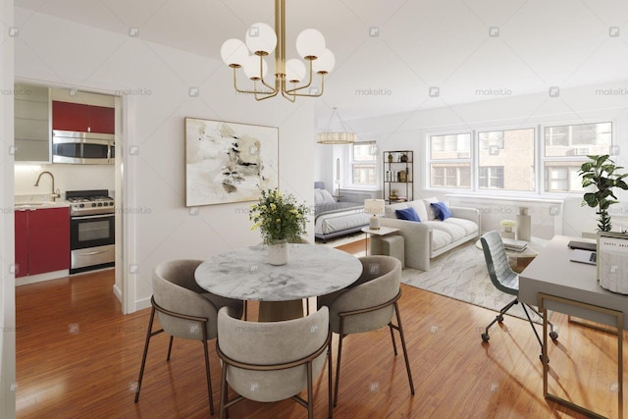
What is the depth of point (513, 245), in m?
3.91
